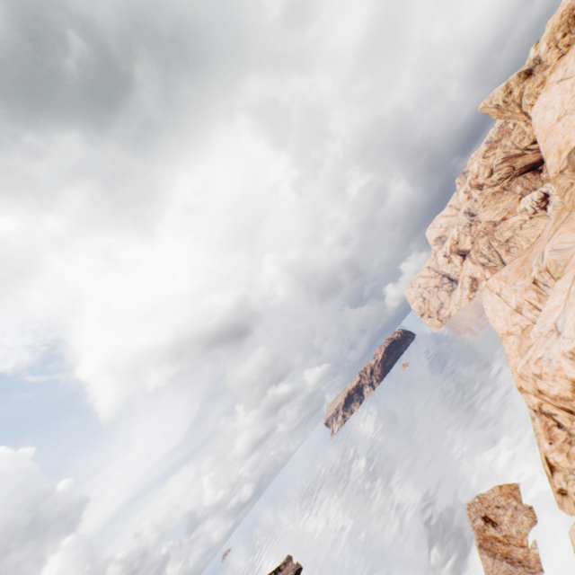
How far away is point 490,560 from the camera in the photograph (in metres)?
31.7

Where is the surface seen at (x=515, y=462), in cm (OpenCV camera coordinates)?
(3260, 2502, 4116)

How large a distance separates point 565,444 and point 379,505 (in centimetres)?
5172

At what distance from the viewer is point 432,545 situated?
43531mm

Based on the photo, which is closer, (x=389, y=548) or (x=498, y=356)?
(x=389, y=548)

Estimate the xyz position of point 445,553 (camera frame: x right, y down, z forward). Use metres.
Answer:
(22.13, 37.38, 40.34)

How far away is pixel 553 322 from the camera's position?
41.7ft

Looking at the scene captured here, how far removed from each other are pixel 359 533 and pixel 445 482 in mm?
28940

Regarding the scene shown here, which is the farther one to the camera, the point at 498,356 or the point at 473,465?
the point at 498,356

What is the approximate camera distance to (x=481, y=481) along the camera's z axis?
146 ft

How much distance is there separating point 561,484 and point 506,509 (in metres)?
8.59

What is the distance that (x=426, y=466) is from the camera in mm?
62281

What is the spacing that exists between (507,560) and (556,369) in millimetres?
33559

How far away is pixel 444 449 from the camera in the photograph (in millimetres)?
60844

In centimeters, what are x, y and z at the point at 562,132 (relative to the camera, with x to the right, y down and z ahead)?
(2351, -1323, 2455)

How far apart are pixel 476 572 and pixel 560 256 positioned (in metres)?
38.4

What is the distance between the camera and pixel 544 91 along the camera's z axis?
90.2 ft

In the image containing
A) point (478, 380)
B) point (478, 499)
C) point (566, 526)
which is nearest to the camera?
point (566, 526)

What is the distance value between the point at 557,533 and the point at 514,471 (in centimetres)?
1143

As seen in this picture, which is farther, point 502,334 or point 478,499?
point 478,499

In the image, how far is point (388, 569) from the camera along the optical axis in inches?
1917

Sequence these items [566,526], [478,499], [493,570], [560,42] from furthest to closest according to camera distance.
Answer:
1. [560,42]
2. [478,499]
3. [493,570]
4. [566,526]

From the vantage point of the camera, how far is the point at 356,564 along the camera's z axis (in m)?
58.6
